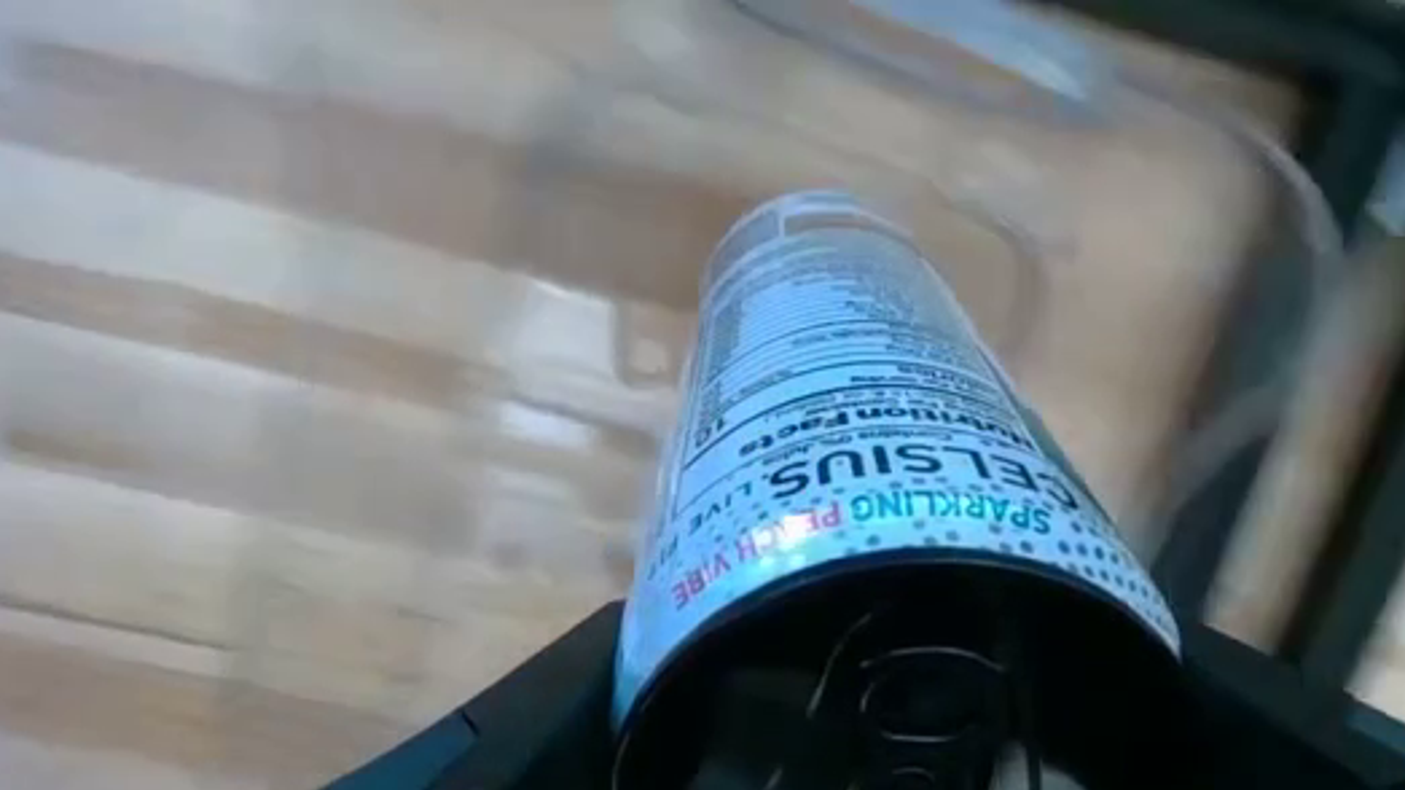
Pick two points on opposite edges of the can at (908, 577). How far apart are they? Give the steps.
Real span ≈ 4.9 cm
Endpoints: (639, 574), (1152, 580)
Span in pixels = √((1152 − 639)² + (580 − 574)²) = 513 px
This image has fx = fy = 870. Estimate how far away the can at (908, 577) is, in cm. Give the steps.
Distance = focal length × real span / span in pixels = 870 × 4.9 / 513 = 8.3 cm
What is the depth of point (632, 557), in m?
0.26
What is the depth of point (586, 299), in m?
0.24
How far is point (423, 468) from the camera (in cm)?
25.0
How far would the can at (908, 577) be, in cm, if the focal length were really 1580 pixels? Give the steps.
Distance = focal length × real span / span in pixels = 1580 × 4.9 / 513 = 15.1 cm
